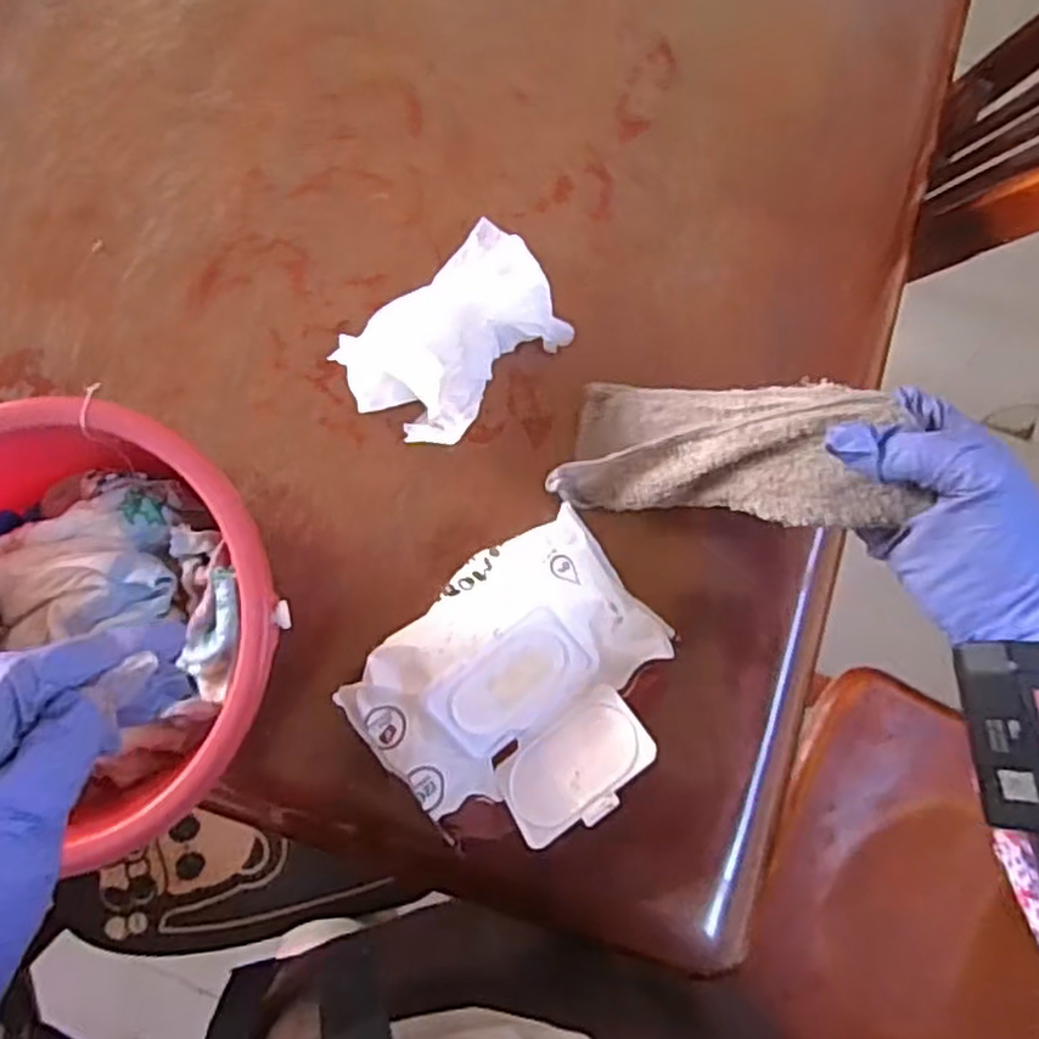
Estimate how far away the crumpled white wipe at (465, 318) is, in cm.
53.5
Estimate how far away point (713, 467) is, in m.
0.431
